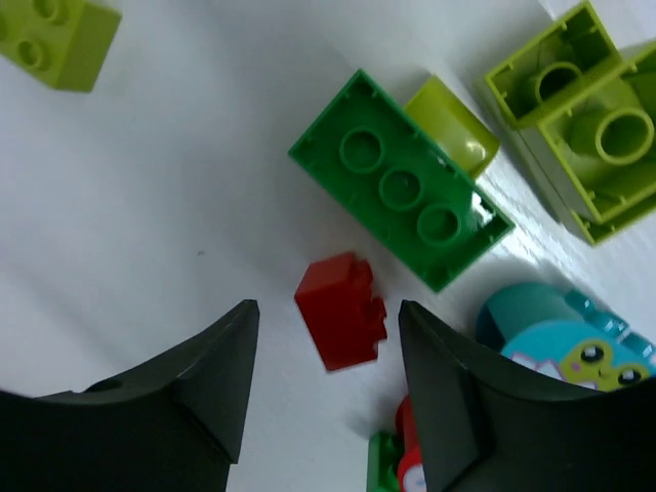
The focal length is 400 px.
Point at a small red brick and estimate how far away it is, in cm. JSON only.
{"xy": [341, 313], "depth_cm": 13.2}
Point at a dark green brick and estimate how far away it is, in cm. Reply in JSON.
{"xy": [400, 193], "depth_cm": 12.1}
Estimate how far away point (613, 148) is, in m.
0.103
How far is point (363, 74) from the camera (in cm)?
10.8
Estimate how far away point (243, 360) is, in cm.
12.2
